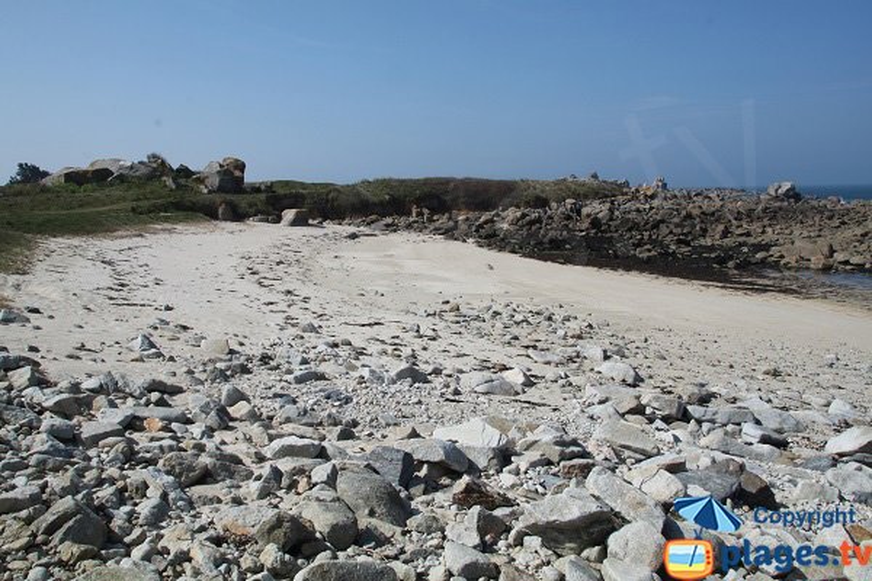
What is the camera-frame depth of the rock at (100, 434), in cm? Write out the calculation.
Opposite edges: (79, 441), (121, 426)
True size parallel to the image plane ~ 31.5 cm
Size in the image = sqrt((121 - 79)**2 + (441 - 426)**2) = 45 px
Focal length ~ 670 px
Depth = focal length * true size / size in the image = 670 * 31.5 / 45 = 469.0 cm
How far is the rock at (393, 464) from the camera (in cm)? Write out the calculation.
Opposite edges: (368, 453), (413, 475)
True size parallel to the image plane ~ 34.7 cm
Size in the image = sqrt((413 - 368)**2 + (475 - 453)**2) = 50 px
Depth = focal length * true size / size in the image = 670 * 34.7 / 50 = 465.0 cm
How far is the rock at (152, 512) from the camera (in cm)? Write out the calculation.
Opposite edges: (136, 510), (169, 510)
True size parallel to the image plane ~ 18.3 cm
Size in the image = 169 - 136 = 33 px
Depth = focal length * true size / size in the image = 670 * 18.3 / 33 = 371.5 cm
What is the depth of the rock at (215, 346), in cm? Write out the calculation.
Opposite edges: (200, 346), (230, 347)
True size parallel to the image plane ~ 36.1 cm
Size in the image = sqrt((230 - 200)**2 + (347 - 346)**2) = 30 px
Depth = focal length * true size / size in the image = 670 * 36.1 / 30 = 806.2 cm
